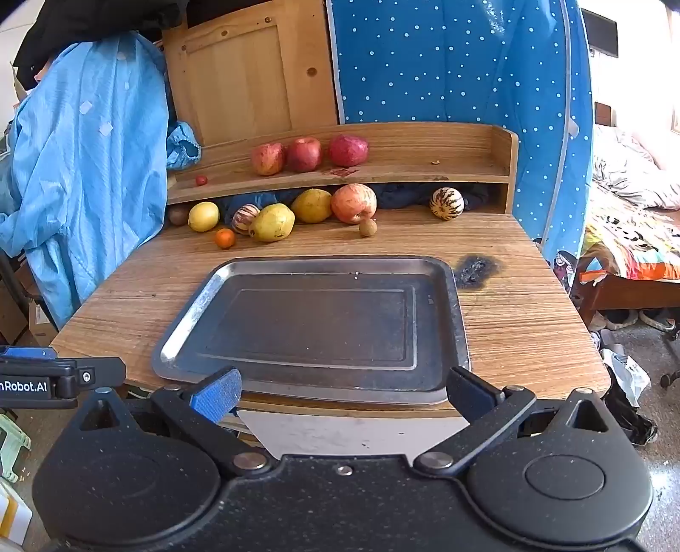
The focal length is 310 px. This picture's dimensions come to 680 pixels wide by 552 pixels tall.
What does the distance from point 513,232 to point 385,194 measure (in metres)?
0.22

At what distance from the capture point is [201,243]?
0.51m

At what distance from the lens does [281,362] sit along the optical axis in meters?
0.29

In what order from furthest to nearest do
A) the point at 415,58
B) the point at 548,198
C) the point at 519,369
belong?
1. the point at 548,198
2. the point at 415,58
3. the point at 519,369

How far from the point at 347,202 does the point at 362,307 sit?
0.19m

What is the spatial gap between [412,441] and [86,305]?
0.52 meters

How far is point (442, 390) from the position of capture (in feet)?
0.76

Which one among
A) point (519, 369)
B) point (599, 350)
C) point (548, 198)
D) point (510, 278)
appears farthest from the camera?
point (599, 350)

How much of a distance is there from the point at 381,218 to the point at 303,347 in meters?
0.29

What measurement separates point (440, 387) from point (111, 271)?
567 millimetres

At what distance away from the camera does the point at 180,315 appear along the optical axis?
33.6cm

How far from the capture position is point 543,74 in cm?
36.8

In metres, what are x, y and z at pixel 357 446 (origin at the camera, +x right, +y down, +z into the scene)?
(0.014, 0.151, 0.290)

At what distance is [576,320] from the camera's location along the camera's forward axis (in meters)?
0.27

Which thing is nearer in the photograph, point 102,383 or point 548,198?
point 102,383

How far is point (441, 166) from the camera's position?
493 millimetres

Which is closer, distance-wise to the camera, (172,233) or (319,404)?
(319,404)

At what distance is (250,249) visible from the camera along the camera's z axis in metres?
0.47

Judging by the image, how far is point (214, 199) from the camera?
0.56 meters

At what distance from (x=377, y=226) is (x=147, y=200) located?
450mm

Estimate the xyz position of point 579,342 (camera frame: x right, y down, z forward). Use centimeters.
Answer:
(23.6, 4.9, 25.1)

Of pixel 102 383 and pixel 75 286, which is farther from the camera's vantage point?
pixel 75 286

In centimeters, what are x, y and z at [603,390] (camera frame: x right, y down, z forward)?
(23.3, 8.7, 20.4)
